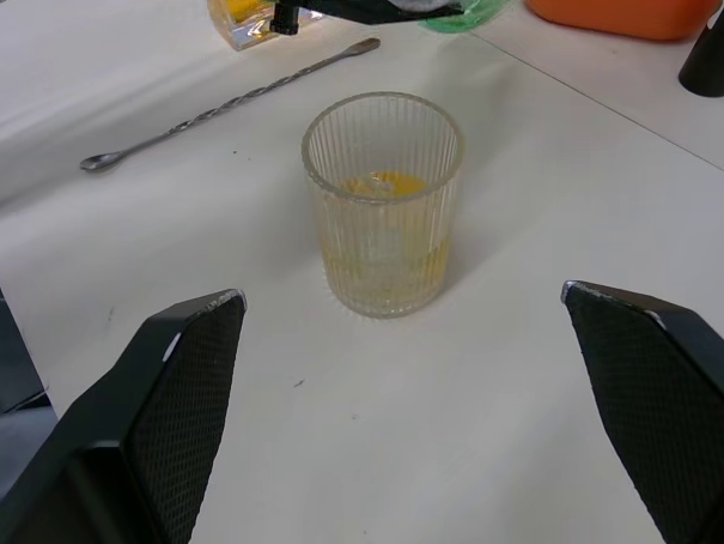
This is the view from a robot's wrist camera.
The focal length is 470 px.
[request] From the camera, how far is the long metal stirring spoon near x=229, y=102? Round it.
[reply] 36 cm
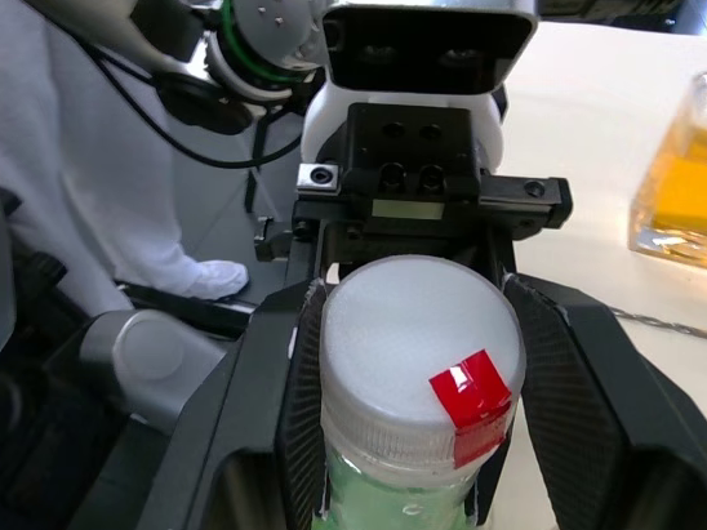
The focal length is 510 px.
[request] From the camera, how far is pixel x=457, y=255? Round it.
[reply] 15 cm
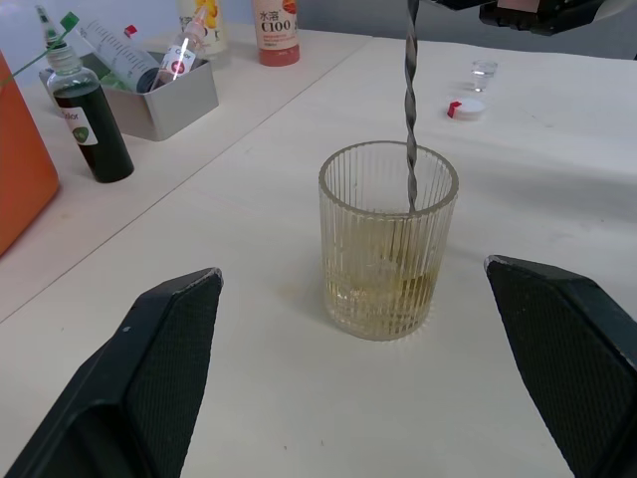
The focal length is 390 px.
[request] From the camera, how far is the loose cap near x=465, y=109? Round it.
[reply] 42 cm
